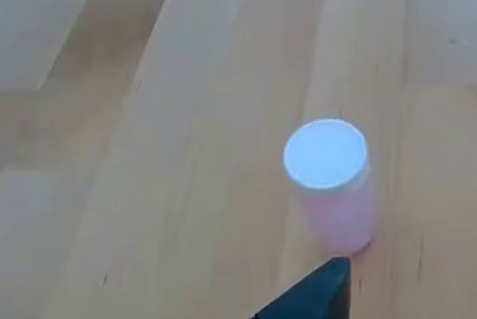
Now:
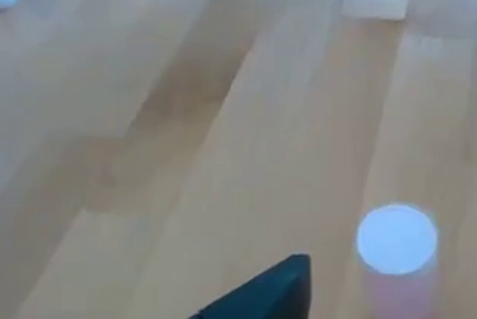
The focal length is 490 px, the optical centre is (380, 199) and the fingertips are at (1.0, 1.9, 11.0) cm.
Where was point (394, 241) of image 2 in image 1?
[323, 155]
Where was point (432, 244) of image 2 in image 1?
[362, 152]
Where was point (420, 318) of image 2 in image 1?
[365, 236]
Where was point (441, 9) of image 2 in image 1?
out of view
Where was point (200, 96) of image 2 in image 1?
[121, 39]
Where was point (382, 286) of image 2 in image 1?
[316, 202]
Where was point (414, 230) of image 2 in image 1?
[344, 142]
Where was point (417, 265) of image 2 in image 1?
[349, 176]
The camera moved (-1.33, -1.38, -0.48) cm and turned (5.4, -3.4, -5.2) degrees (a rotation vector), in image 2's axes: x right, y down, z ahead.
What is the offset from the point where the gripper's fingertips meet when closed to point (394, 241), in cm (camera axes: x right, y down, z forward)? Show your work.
Match in image 1: (323, 155)
Lens distortion: small
Without the rotation = (323, 155) rotated by (-5.4, 3.4, 5.2) degrees = (355, 198)
Disparity in y = 198 − 241 = -43 px
Pixels from centre = 198 − 199 = -1 px
Depth = (focal length × move down − pixels from centre × move ahead) / disparity = (490 × (-1.38) − (-1) × (-0.48)) / (-43) = (-676.2 − 0.48) / (-43) = -676.68 / (-43) = 15.7 cm
Right of the camera = (x − centre x) × depth / focal length = (394 − 380) × 15.7 / 490 = 0.4 cm
Down from the camera = (y − centre y) × depth / focal length = (241 − 199) × 15.7 / 490 = 1.3 cm
From the fingertips = (right, down, depth) − fingertips = (0.4, 1.3, 15.7) − (1.0, 1.9, 11.0) = (-0.6, -0.6, 4.7) cm
Between the fingers? no
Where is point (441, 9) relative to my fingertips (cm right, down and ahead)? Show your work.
Match in image 1: out of view, so can't triangulate
Estimated depth ≈ 33.1 cm
Right of the camera = (x − centre x) × depth / focal length = (441 − 380) × 33.1 / 490 = 4.1 cm
Down from the camera = (y − centre y) × depth / focal length = (9 − 199) × 33.1 / 490 = -12.8 cm
From the fingertips = (right, down, depth) − fingertips = (4.1, -12.8, 33.1) − (1.0, 1.9, 11.0) = (3.1, -14.7, 22.1) cm
Between the fingers? no
